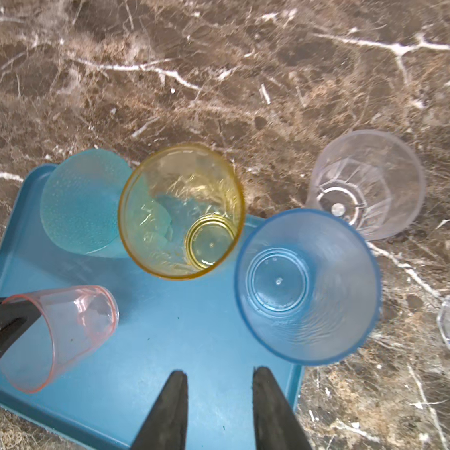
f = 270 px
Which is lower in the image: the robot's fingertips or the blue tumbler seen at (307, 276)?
The robot's fingertips are lower in the image.
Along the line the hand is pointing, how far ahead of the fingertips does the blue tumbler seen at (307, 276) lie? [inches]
6.8 in forward.
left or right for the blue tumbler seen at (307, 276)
Right, that's it.
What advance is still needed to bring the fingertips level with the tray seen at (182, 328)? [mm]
158 mm more.
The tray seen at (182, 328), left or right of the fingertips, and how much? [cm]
It comes to 4.0 cm left.
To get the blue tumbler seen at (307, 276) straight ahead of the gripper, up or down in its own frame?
Move down.
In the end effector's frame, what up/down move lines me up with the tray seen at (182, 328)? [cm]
It's 13.6 cm down.
